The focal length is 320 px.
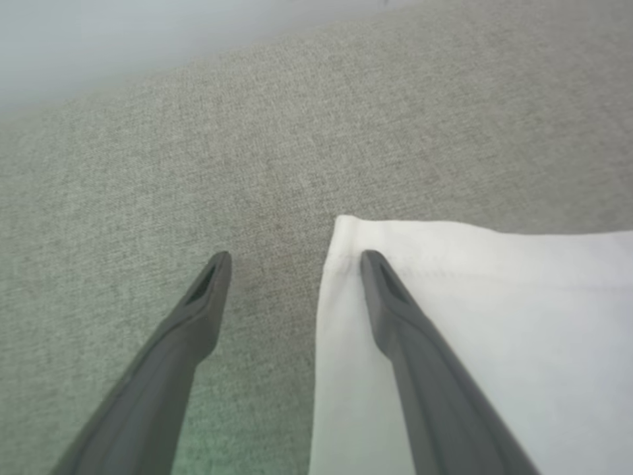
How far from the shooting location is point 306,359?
9.3 cm

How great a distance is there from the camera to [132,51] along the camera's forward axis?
0.838 ft

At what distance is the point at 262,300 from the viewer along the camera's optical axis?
0.326ft

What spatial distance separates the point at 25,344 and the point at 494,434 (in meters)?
0.133

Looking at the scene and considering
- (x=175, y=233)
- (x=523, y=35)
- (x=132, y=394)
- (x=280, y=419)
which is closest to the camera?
(x=132, y=394)

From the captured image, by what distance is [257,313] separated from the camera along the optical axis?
9.8 centimetres

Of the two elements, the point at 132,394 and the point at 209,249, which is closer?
the point at 132,394

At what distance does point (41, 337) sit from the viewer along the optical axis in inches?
3.74

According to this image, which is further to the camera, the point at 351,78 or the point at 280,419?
the point at 351,78

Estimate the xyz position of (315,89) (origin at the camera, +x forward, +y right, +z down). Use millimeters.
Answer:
(135, -1, -62)

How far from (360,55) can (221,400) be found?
5.80 inches

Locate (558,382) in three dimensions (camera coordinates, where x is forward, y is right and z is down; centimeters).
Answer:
(8.9, 6.7, 4.1)

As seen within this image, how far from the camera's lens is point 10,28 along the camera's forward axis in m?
0.207

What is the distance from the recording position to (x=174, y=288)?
0.100 meters

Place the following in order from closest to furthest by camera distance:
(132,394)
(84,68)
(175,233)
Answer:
(132,394) → (175,233) → (84,68)

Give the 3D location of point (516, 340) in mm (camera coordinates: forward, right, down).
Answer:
(94, 58, 30)

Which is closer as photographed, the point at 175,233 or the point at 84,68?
the point at 175,233

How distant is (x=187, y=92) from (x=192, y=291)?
0.322 ft

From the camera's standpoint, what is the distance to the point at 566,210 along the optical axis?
0.367 feet

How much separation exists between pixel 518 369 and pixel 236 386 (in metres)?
0.081

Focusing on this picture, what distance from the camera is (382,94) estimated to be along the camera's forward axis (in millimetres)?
133

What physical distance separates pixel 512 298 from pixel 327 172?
2.83 inches
